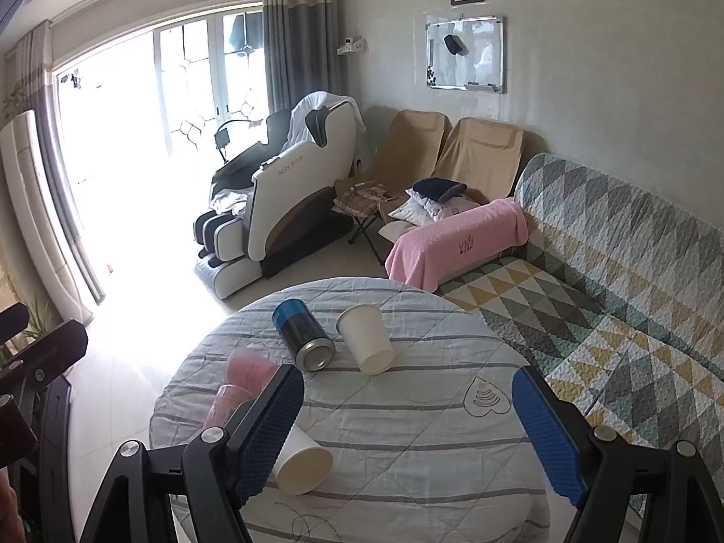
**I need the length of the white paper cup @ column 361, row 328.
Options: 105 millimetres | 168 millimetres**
105 millimetres

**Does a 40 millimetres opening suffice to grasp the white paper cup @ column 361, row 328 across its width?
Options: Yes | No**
No

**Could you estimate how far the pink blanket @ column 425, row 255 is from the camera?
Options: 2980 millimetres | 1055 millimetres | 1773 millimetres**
1055 millimetres

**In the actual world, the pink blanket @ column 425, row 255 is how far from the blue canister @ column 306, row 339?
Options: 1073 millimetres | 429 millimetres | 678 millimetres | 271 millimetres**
678 millimetres

